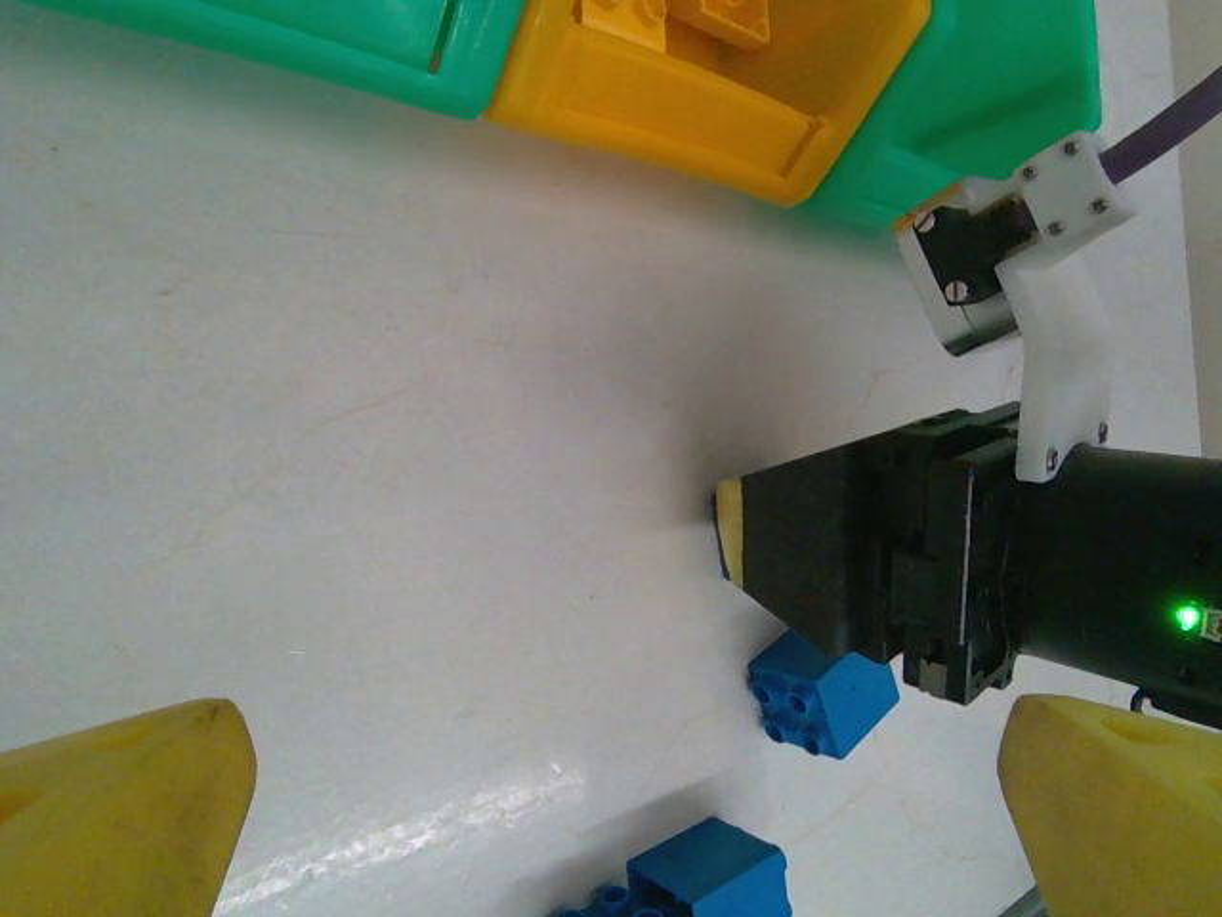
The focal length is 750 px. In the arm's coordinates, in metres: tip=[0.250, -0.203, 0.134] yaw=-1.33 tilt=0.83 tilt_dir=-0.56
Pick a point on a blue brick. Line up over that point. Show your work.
Blue brick: pixel (821, 702)
Going straight down, the gripper lands at: (331, 636)
Error right in the image ~ 0.151 m
Error up in the image ~ -0.033 m
Image right, in the arm's axes = (cos(yaw), sin(yaw)) = (cos(-1.33), sin(-1.33)) = (0.238, -0.971)
Image up, in the arm's axes = (-sin(yaw), cos(yaw)) = (0.971, 0.238)
Move = error right * image right + error up * image up = 0.151 * (0.238, -0.971) + (-0.033) * (0.971, 0.238) = (0.004, -0.154) m
Target = tip + move = (0.250, -0.203) + (0.004, -0.154) = (0.254, -0.357) m
Length of the move = sqrt(0.004**2 + (-0.154)**2) = 0.154 m
Lined up to begin with (within 0.02 m)? 0.154 >= 0.02, so no
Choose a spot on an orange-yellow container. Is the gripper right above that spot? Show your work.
Orange-yellow container: pixel (739, 94)
Going straight down, the gripper lands at: (331, 636)
Error right in the image ~ 0.097 m
Error up in the image ~ 0.150 m
Image right, in the arm's axes = (cos(yaw), sin(yaw)) = (cos(-1.33), sin(-1.33)) = (0.238, -0.971)
Image up, in the arm's axes = (-sin(yaw), cos(yaw)) = (0.971, 0.238)
Move = error right * image right + error up * image up = 0.097 * (0.238, -0.971) + 0.150 * (0.971, 0.238) = (0.169, -0.058) m
Target = tip + move = (0.250, -0.203) + (0.169, -0.058) = (0.419, -0.261) m
Length of the move = sqrt(0.169**2 + (-0.058)**2) = 0.179 m
Lined up (within 0.02 m)? 0.179 >= 0.02, so no
